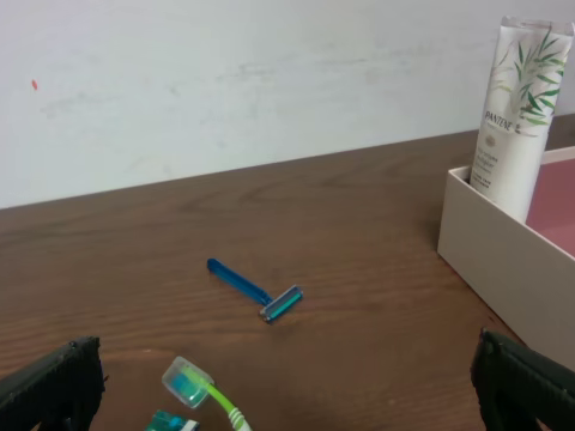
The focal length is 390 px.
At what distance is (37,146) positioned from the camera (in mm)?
536

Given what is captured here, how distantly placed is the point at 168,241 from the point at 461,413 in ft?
1.115

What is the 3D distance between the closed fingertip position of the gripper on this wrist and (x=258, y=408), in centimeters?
19.7

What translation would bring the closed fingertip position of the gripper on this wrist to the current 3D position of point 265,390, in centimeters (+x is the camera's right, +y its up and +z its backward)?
(-1.3, -9.1, -18.1)

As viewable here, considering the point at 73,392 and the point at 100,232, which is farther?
the point at 100,232

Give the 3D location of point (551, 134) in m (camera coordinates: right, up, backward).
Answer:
(0.426, 0.131, -0.630)

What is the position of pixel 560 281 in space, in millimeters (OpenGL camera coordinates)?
(173, -42, -248)

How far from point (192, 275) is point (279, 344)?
0.131m

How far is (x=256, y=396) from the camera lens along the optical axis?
273 millimetres

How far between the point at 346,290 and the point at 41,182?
0.478 meters

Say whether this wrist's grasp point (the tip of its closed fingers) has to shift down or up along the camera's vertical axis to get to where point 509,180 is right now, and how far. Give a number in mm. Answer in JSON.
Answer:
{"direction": "up", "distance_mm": 61}

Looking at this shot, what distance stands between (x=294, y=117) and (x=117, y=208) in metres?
0.288

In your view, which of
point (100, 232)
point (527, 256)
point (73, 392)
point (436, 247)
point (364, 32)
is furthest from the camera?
point (364, 32)

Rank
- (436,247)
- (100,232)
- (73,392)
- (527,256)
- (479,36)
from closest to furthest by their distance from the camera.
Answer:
(73,392) → (527,256) → (436,247) → (100,232) → (479,36)

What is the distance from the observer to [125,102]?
530 mm

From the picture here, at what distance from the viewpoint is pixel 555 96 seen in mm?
261

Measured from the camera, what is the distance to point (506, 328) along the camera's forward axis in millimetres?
307

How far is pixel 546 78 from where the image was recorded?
0.255 metres

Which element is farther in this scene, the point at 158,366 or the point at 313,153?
the point at 313,153

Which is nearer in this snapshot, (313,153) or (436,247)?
(436,247)

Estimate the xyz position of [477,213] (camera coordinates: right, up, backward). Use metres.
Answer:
(0.152, 0.001, -0.313)

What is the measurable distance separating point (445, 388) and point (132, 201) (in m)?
0.455

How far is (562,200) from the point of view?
0.397m

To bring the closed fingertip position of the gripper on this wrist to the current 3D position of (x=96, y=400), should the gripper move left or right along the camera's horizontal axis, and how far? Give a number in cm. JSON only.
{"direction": "left", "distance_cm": 4.3}

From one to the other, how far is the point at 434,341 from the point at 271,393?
131 mm

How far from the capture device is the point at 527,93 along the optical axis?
26.7cm

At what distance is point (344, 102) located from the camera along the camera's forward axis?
59.4cm
